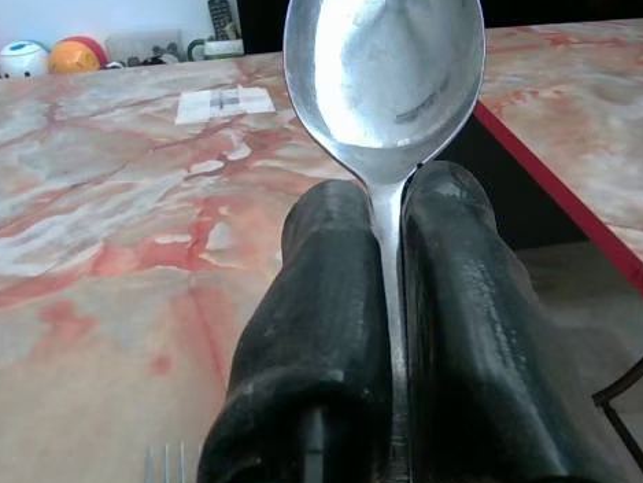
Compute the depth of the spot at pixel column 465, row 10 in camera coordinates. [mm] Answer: 111 mm
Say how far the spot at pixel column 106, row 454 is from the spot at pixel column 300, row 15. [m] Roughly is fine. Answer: 0.20 m
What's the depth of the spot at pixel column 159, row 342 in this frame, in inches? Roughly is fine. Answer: 12 in
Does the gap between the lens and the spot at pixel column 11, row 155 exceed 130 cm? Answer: No
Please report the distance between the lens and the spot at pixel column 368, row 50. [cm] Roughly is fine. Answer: 11 cm
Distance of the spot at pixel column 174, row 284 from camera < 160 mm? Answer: No
